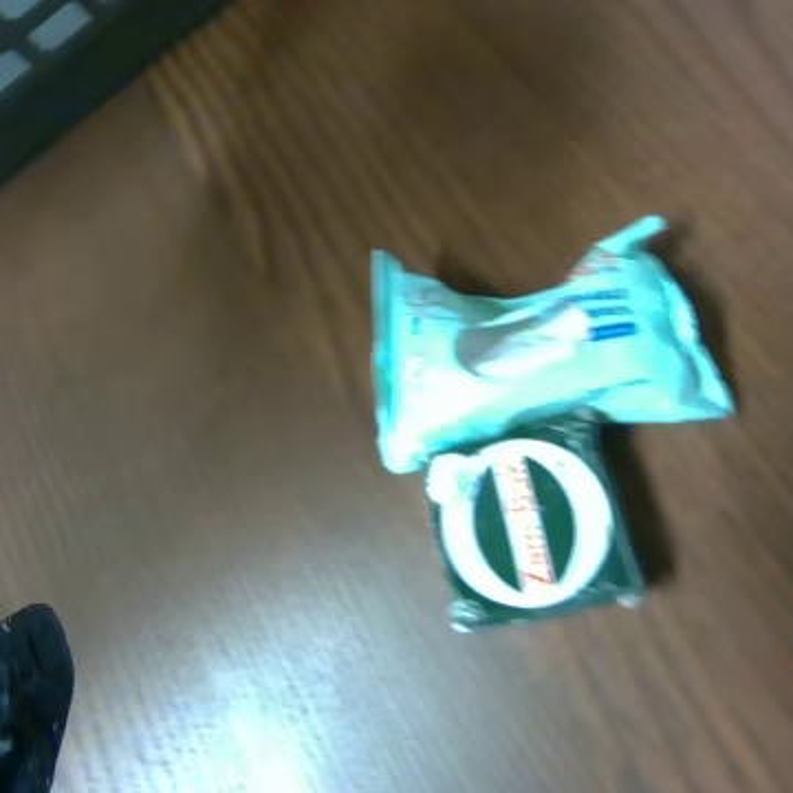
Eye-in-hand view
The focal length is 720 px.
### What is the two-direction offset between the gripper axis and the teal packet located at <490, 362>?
Shift 2.4cm to the right and 2.1cm down.

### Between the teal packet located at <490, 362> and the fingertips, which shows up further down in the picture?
In the picture, the fingertips appear further down.

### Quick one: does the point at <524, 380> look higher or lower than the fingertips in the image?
The point at <524, 380> is higher in the image.

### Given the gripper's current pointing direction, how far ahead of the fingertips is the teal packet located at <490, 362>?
That'd be 15.5cm.

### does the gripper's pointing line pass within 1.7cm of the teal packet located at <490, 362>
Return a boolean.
False

